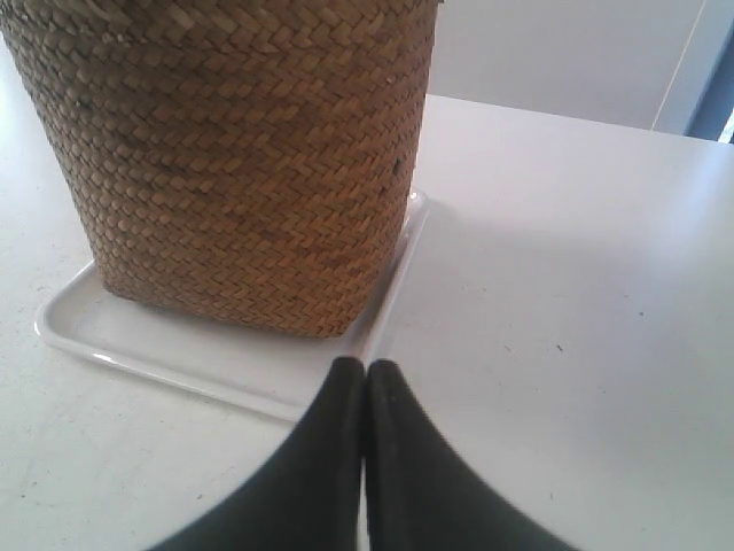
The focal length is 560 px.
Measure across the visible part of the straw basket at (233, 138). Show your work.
Real size: about 19.0 cm
Opposite edges: (62, 168), (412, 168)
Apparent size = 412 - 62 = 350 px
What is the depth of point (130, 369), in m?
0.332
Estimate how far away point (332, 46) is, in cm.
23.3
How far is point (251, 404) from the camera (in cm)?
31.7
